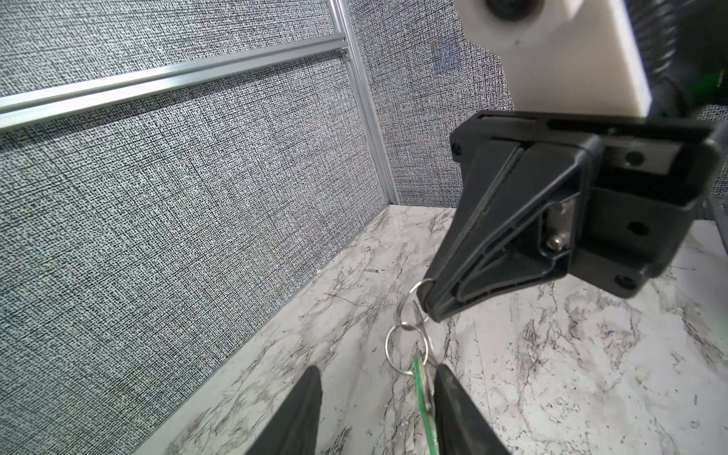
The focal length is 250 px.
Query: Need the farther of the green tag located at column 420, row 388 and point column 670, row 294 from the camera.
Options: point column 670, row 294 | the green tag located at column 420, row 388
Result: point column 670, row 294
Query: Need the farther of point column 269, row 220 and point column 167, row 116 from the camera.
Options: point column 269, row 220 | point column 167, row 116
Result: point column 269, row 220
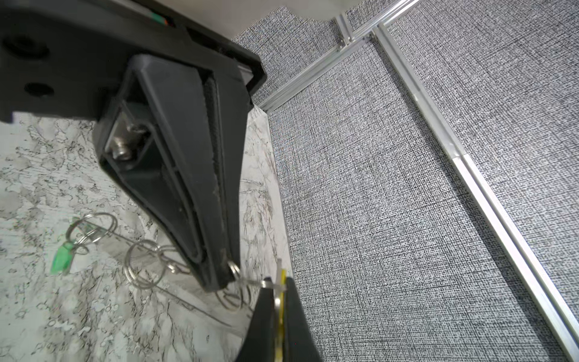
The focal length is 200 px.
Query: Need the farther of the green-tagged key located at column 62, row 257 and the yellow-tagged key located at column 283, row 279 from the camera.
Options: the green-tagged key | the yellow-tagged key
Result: the green-tagged key
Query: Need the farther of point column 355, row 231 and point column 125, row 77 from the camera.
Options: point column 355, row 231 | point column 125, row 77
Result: point column 355, row 231
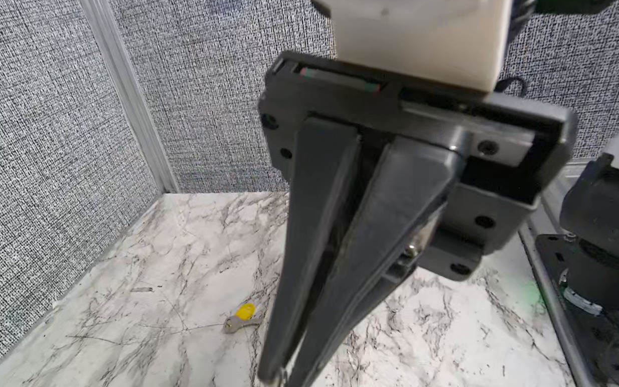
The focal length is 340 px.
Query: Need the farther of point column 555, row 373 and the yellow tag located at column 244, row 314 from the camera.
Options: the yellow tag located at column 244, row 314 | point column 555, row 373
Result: the yellow tag located at column 244, row 314
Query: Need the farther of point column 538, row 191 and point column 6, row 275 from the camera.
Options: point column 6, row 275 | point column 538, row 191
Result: point column 6, row 275
